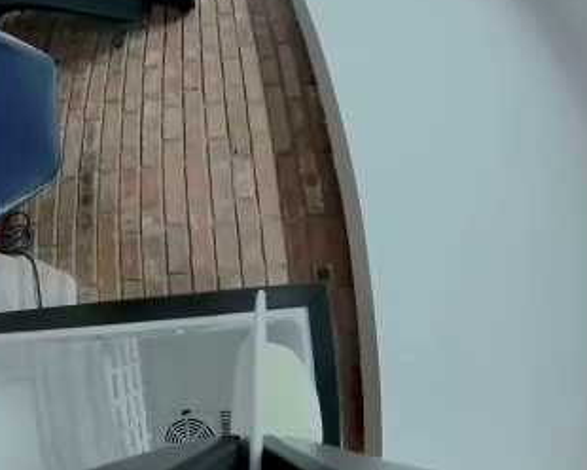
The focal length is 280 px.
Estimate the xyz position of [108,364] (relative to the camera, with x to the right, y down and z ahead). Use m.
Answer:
(-0.286, 0.194, 0.354)

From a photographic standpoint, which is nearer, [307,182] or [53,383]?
[53,383]

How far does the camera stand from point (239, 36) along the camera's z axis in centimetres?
87.4

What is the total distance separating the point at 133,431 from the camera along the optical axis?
1.073 ft

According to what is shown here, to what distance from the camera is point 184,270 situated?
2.056 ft

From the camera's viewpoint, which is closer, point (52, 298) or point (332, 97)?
point (52, 298)

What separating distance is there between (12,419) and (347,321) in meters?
0.686

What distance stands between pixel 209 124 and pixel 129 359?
2.058ft

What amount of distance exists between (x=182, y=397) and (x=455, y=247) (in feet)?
2.061

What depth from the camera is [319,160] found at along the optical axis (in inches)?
30.76

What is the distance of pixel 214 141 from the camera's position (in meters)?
0.739

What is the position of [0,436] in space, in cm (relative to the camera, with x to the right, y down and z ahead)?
(-37.8, 24.6, 19.1)

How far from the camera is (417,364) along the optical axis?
20.78 inches

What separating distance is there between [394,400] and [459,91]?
2.708 feet

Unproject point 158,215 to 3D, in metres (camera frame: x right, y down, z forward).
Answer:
(-0.324, -0.058, 0.651)

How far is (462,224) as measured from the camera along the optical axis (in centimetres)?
64.0

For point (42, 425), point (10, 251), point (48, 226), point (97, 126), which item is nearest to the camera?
point (42, 425)

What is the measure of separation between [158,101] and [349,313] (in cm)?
77.2

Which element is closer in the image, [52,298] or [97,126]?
[52,298]

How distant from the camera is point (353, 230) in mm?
642

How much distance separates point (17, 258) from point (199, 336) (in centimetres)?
38.8

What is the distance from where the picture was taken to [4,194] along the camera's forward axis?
383 millimetres

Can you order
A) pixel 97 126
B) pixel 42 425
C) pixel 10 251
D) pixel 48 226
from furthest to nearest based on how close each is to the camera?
pixel 97 126, pixel 48 226, pixel 10 251, pixel 42 425
